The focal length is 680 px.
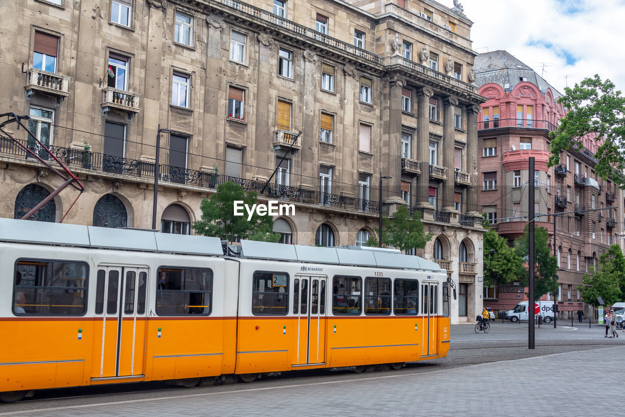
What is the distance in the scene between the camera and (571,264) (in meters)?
73.6

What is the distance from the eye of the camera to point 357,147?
1705 inches

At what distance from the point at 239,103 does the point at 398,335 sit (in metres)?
20.9

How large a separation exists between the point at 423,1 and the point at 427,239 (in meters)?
19.0

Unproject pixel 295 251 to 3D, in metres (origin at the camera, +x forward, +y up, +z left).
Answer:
(16.25, -1.03, 0.41)

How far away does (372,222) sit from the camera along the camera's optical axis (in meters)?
43.5

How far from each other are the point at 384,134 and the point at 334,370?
28727mm

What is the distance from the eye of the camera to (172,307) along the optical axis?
13.8m

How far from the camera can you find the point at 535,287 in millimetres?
56656

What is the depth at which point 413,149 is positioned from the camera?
46.9m

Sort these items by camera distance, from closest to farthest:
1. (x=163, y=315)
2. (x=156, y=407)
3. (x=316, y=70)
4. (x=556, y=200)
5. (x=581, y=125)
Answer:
(x=156, y=407) → (x=163, y=315) → (x=581, y=125) → (x=316, y=70) → (x=556, y=200)

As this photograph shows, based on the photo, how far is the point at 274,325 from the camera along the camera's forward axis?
611 inches

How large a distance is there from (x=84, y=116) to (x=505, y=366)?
20.5 m

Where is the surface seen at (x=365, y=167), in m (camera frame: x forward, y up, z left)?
(43.97, 2.62, -3.44)

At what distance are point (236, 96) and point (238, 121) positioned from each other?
137cm

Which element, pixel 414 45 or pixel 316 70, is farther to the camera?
pixel 414 45

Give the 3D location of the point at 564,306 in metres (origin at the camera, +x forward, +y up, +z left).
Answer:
(70.19, -10.04, -25.82)

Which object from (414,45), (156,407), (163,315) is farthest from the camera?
(414,45)

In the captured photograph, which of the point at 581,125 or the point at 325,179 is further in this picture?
the point at 325,179

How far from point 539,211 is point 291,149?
3626 centimetres

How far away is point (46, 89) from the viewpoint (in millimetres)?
28172

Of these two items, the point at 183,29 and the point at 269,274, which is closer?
the point at 269,274

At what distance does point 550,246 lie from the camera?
63312 millimetres
